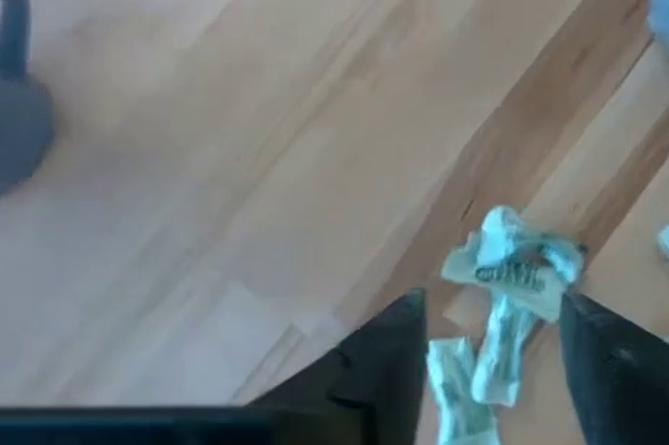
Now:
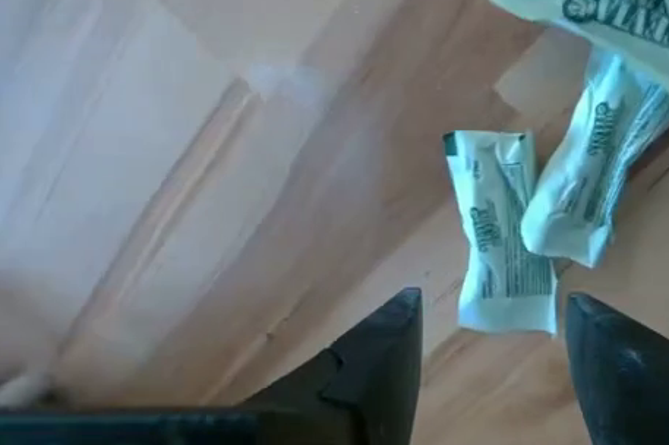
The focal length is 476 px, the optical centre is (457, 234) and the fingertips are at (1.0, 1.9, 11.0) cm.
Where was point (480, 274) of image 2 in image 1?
[451, 424]
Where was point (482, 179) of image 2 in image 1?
[445, 365]
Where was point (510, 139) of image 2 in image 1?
[458, 341]
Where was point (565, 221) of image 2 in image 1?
[495, 381]
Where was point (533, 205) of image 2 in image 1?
[476, 374]
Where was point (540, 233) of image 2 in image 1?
[483, 388]
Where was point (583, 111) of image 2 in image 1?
[493, 322]
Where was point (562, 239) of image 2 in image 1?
[494, 391]
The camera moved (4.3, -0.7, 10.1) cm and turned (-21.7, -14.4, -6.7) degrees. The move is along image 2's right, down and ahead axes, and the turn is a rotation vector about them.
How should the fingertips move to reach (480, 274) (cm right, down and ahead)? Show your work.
Match in image 1: (451, 424)
Lens distortion: small
Without the rotation = (451, 424) rotated by (21.7, 14.4, 6.7) degrees = (559, 241)
Disparity in x = 559 - 480 = 79 px
Pixels from centre = 559 - 457 = 102 px
Depth = (focal length × move right - pixels from centre × move ahead) / disparity = (476 × 4.3 - 102 × 10.1) / 79 = (2046.8 - 1030.2) / 79 = 1016.6 / 79 = 12.9 cm
Right of the camera = (x - centre x) × depth / focal length = (480 - 457) × 12.9 / 476 = 0.6 cm
Down from the camera = (y - centre y) × depth / focal length = (274 - 234) × 12.9 / 476 = 1.1 cm
Offset = (right, down, depth) - fingertips = (0.6, 1.1, 12.9) - (1.0, 1.9, 11.0) = (-0.4, -0.8, 1.9) cm
Between the fingers? no
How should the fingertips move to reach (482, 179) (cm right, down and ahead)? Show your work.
Match in image 1: (445, 365)
Lens distortion: small
Without the rotation = (445, 365) rotated by (21.7, 14.4, 6.7) degrees = (562, 187)
Disparity in x = 562 - 482 = 80 px
Pixels from centre = 562 - 457 = 105 px
Depth = (focal length × move right - pixels from centre × move ahead) / disparity = (476 × 4.3 - 105 × 10.1) / 80 = (2046.8 - 1060.5) / 80 = 986.3 / 80 = 12.3 cm
Right of the camera = (x - centre x) × depth / focal length = (482 - 457) × 12.3 / 476 = 0.6 cm
Down from the camera = (y - centre y) × depth / focal length = (179 - 234) × 12.3 / 476 = -1.4 cm
Offset = (right, down, depth) - fingertips = (0.6, -1.4, 12.3) - (1.0, 1.9, 11.0) = (-0.4, -3.3, 1.3) cm
Between the fingers? no
